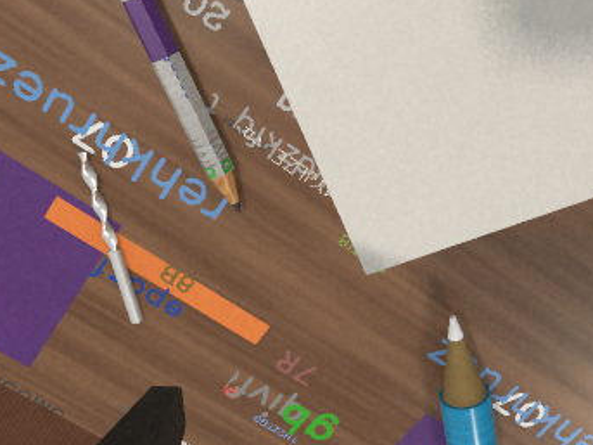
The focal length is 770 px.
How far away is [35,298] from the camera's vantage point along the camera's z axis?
24.5 cm

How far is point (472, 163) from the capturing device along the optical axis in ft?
0.474

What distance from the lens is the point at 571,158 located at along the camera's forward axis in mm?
142

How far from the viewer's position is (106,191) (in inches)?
8.94

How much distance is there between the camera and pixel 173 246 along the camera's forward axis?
0.232 meters

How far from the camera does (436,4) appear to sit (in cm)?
13.3

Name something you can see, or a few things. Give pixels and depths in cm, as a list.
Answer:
- pencil [154,35]: 19.9 cm
- cube [467,47]: 13.6 cm

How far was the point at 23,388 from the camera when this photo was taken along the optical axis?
26.0cm

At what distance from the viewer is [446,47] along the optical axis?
0.136 metres
